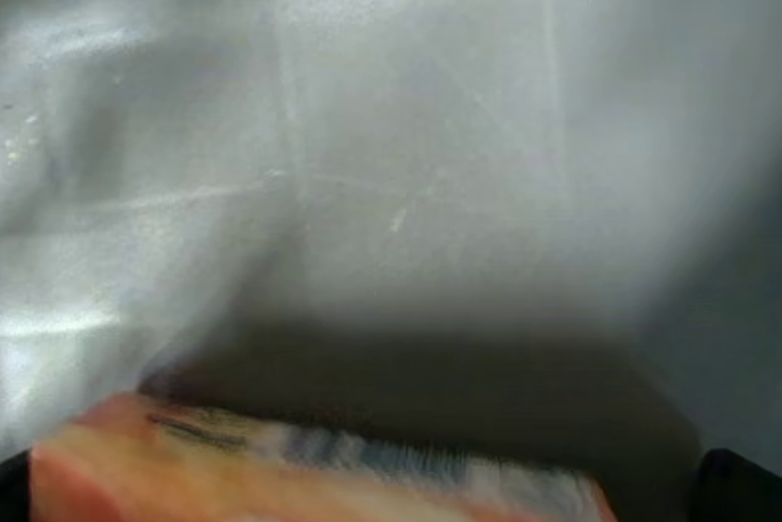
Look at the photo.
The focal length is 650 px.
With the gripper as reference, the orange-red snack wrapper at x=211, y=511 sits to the left.
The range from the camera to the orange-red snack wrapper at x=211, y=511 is 0.073 m.
